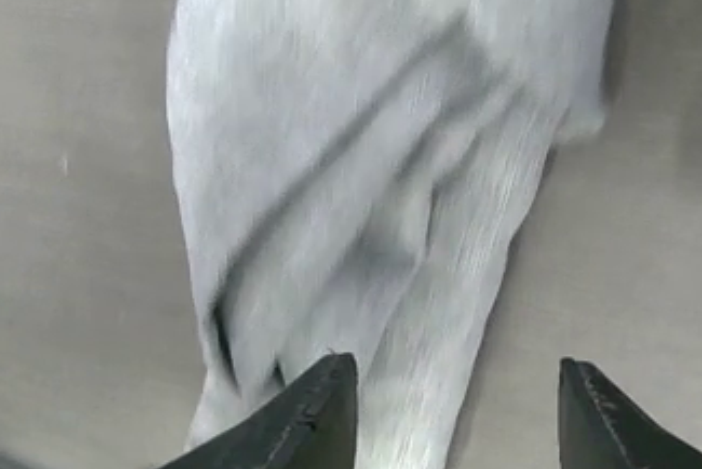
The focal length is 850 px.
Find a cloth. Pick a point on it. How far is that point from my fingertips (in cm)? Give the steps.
Where the fingertips would meet: at (453, 373), depth: about 14.9 cm
Cloth: at (392, 22), depth: about 18.2 cm
Forward = object depth - fingertip depth = 18.2 - 14.9 = 3.3 cm
Right of the fingertips: about -1.4 cm
Down from the fingertips: about -7.1 cm
Distance = sqrt(forward^2 + right^2 + down^2) = sqrt(3.3^2 + (-1.4)^2 + (-7.1)^2) = 8.0 cm
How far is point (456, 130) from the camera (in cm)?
18.8
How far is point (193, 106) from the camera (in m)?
0.18
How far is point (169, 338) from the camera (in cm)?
29.5
